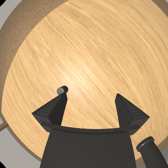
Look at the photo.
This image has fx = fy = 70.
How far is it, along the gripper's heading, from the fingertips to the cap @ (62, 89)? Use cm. 2.6 cm.
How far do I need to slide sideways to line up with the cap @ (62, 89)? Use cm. 5.9 cm to the left.
